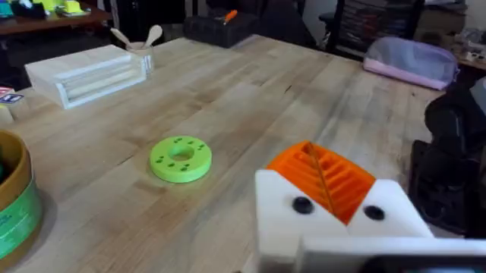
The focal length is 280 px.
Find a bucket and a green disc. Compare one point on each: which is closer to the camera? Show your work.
Bucket: at (15, 200), depth ≈ 24.4 cm
Green disc: at (181, 158), depth ≈ 41.5 cm
Depths: 24.4 < 41.5
Closer to the camera: bucket
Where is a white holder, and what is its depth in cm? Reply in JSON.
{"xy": [334, 221], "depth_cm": 10.3}
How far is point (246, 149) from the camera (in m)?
0.460
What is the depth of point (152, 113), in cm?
52.1
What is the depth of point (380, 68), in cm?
78.2
